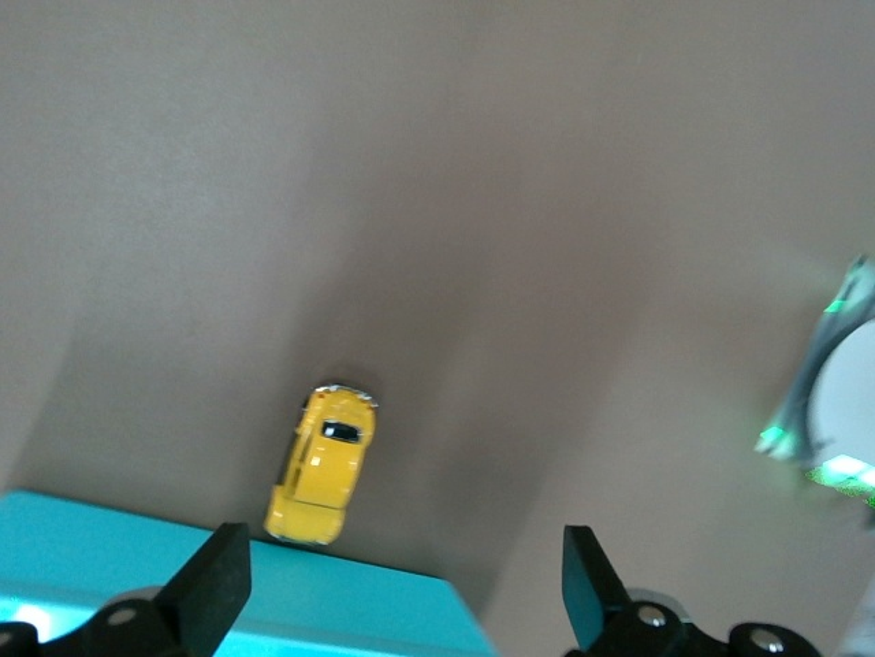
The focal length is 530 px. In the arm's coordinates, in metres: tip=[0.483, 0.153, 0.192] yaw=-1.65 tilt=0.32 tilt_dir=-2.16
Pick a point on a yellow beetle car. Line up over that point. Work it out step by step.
Yellow beetle car: pixel (311, 496)
Spot straight below the gripper: (342, 368)
Offset right in the image ≈ -0.027 m
Offset up in the image ≈ -0.068 m
Image right, in the arm's axes = (cos(yaw), sin(yaw)) = (cos(-1.65), sin(-1.65)) = (-0.079, -0.997)
Image up, in the arm's axes = (-sin(yaw), cos(yaw)) = (0.997, -0.079)
Move = offset right × image right + offset up × image up = -0.027 × (-0.079, -0.997) + (-0.068) × (0.997, -0.079) = (-0.066, 0.032) m
Target = tip + move = (0.483, 0.153) + (-0.066, 0.032) = (0.417, 0.185) m
Length of the move = √((-0.066)² + 0.032²) = 0.073 m
Already lined up (within 0.02 m)? 0.073 ≥ 0.02, so no
